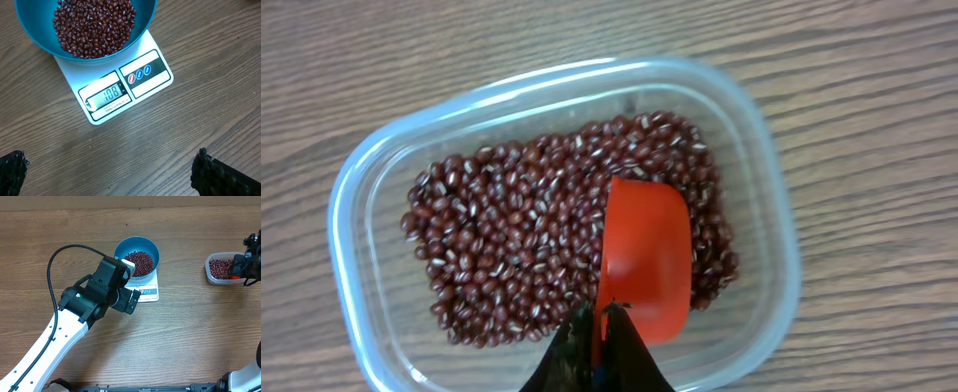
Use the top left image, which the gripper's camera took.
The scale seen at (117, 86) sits 7.4 in from the gripper's fingertips.
